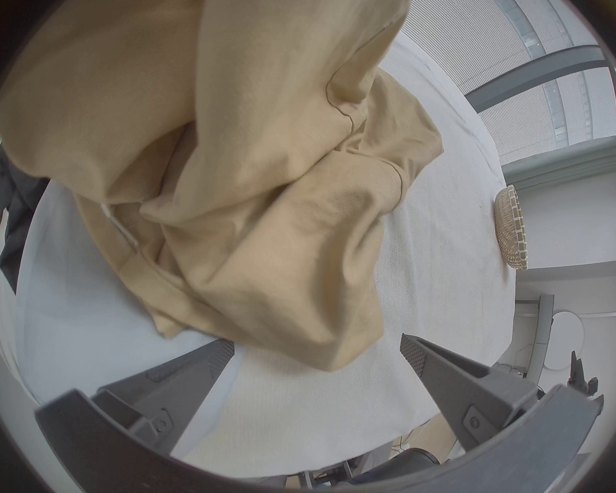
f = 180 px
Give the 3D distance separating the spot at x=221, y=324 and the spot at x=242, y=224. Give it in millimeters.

Around 54 millimeters

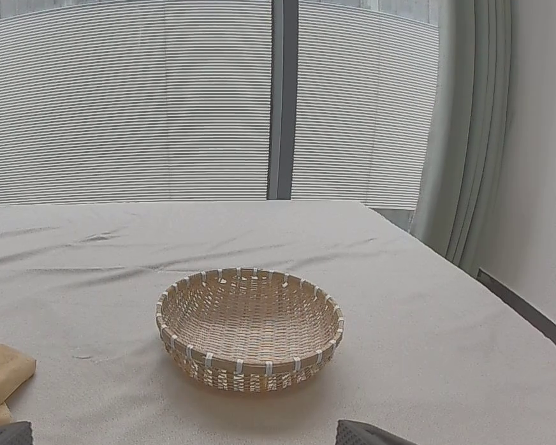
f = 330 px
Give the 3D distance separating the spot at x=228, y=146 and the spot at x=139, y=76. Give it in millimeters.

Around 503 millimeters

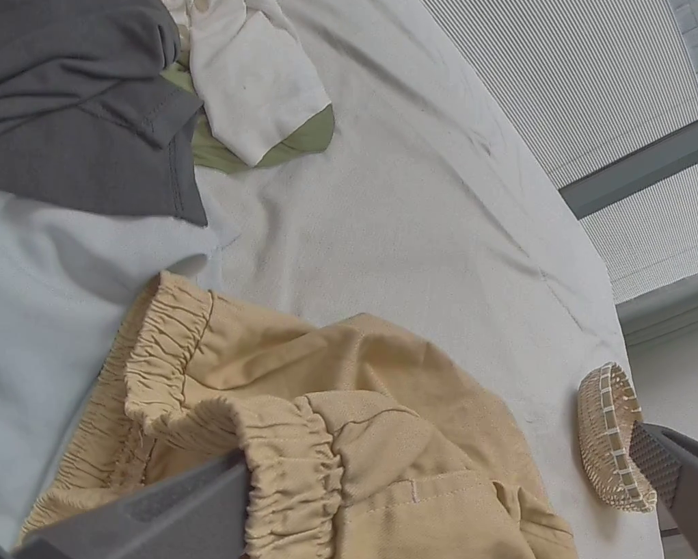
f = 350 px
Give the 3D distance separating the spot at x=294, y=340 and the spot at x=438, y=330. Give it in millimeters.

Around 185 millimeters

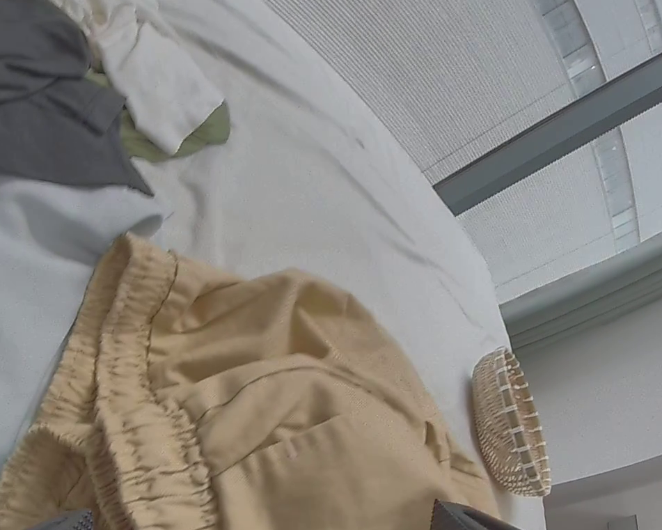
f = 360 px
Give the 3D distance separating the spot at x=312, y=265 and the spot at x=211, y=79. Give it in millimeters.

Around 253 millimeters

